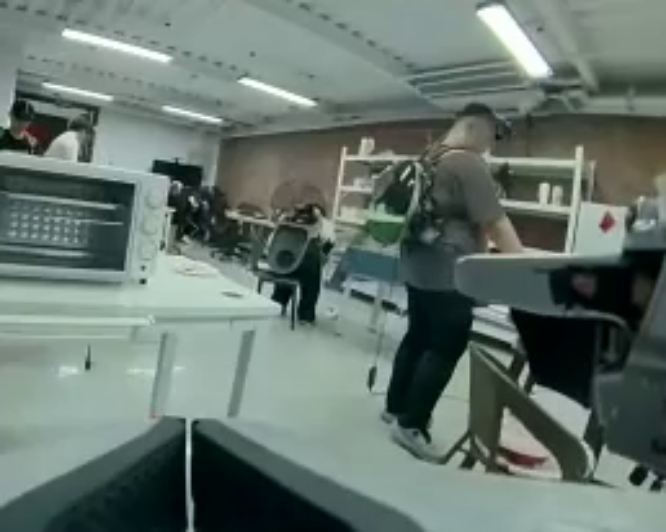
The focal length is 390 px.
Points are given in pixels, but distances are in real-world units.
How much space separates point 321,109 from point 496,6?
3.287m

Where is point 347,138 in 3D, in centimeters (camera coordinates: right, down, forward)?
(24.8, -172.9, 534.2)

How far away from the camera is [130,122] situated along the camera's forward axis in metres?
4.517

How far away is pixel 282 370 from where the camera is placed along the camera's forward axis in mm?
2480

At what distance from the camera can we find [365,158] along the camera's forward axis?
16.691 ft

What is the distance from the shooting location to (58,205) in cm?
67.7

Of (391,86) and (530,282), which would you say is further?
(391,86)

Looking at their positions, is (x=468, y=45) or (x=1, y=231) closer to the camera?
(x=1, y=231)

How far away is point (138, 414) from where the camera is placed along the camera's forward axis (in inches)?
62.15

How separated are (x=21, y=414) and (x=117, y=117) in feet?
14.454

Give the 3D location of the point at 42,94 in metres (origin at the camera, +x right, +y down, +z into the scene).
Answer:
(-3.407, -2.144, 3.562)

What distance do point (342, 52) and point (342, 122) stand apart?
1437 mm

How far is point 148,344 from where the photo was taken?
2.332 metres

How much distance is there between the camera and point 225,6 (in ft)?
10.331

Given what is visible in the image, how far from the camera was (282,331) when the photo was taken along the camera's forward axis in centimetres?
320.9

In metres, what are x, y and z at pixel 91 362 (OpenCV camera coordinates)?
(-1.287, 0.577, 1.850)

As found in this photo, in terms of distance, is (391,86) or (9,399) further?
(391,86)

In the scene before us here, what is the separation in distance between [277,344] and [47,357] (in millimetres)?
1623

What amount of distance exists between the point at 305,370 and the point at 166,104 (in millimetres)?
3985

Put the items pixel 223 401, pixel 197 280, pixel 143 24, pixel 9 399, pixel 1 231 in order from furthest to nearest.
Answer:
1. pixel 143 24
2. pixel 223 401
3. pixel 9 399
4. pixel 197 280
5. pixel 1 231

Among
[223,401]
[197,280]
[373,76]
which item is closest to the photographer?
[197,280]

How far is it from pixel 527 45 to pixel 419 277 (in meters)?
2.199

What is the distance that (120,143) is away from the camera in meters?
4.514
